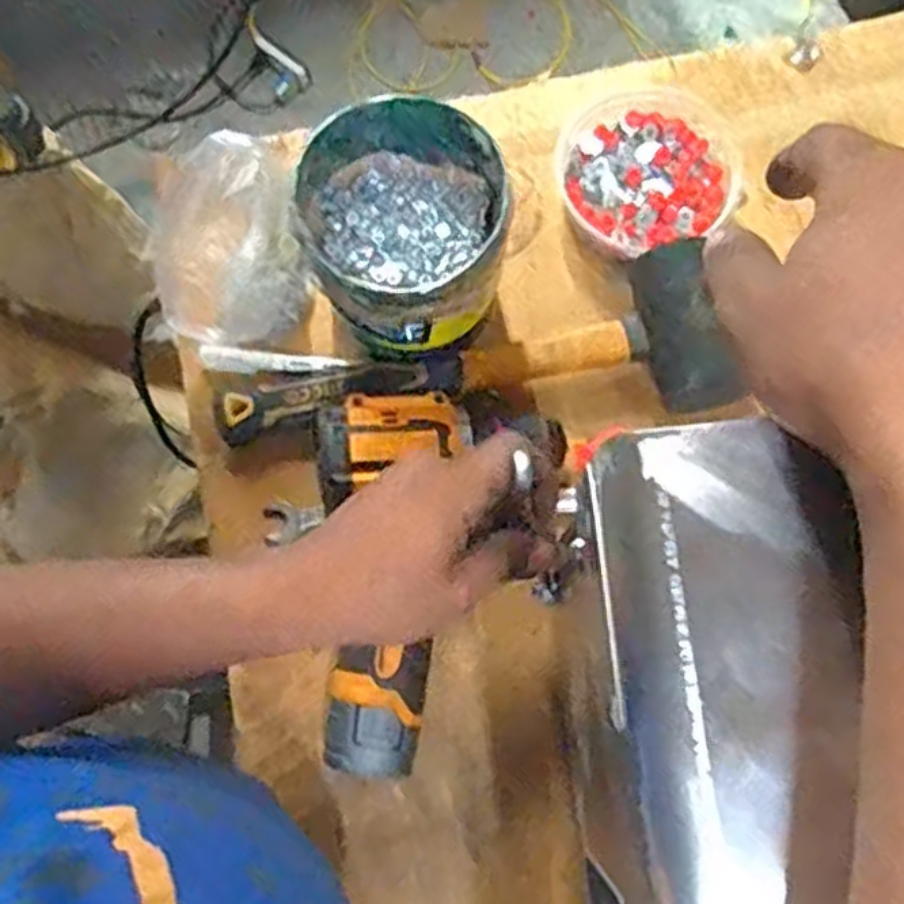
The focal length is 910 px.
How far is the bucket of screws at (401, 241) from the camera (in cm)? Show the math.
Opposite edges: (401, 96), (401, 357)
Actual size ≈ 15.1 cm
Size in pixels = 357 − 96 = 261 px
Depth = focal length × actual size ÷ size in pixels = 910 × 15.1 ÷ 261 = 52.6 cm
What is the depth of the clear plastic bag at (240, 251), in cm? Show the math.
Opposite edges: (231, 130), (231, 345)
Actual size ≈ 12.9 cm
Size in pixels = 345 − 130 = 215 px
Depth = focal length × actual size ÷ size in pixels = 910 × 12.9 ÷ 215 = 54.6 cm
